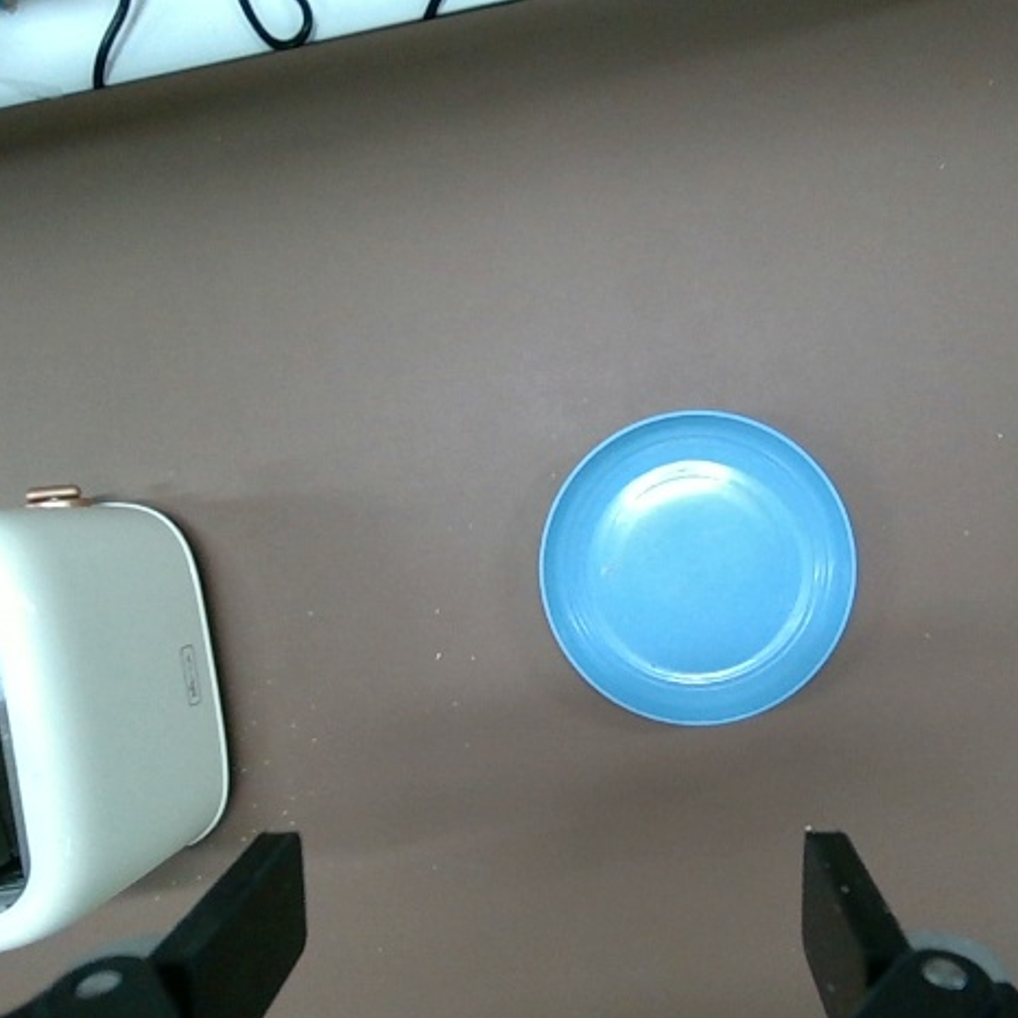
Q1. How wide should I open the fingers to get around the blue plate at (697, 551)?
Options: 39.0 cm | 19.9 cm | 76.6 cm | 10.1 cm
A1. 19.9 cm

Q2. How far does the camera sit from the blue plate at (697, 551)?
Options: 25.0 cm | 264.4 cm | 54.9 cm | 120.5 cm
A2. 54.9 cm

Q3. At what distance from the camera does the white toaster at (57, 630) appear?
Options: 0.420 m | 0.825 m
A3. 0.420 m

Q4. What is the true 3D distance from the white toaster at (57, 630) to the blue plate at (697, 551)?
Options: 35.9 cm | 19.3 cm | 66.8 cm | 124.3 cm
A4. 35.9 cm

